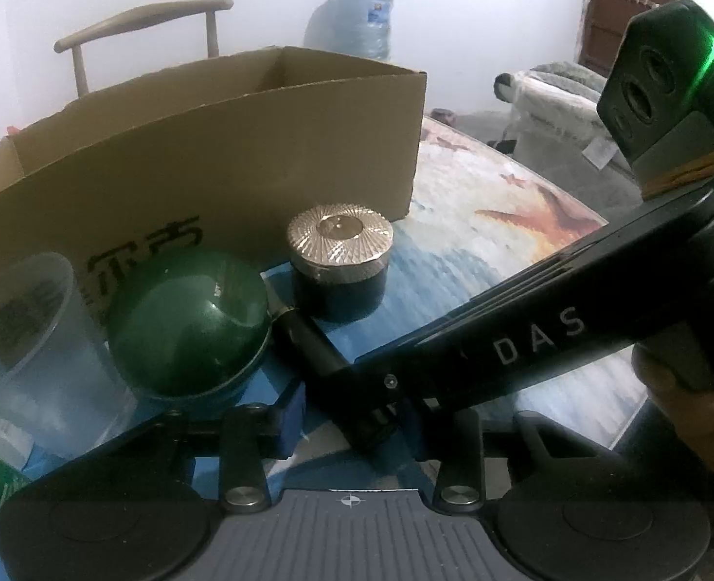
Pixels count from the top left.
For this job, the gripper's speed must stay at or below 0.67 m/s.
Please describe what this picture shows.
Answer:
A black gripper is over a printed tabletop with a clear cup, a shiny green domed object, a dark jar with a metallic lid, a small dark cylinder and an open cardboard box.
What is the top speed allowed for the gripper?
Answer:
The gripper may move at up to 0.67 m/s.
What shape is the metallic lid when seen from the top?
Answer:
The metallic lid is round.
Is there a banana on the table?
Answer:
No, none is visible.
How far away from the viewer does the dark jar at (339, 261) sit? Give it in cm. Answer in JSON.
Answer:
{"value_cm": 18.2}
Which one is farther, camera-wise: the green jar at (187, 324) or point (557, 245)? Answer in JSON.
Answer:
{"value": "point (557, 245)"}
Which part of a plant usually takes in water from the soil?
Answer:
The roots.
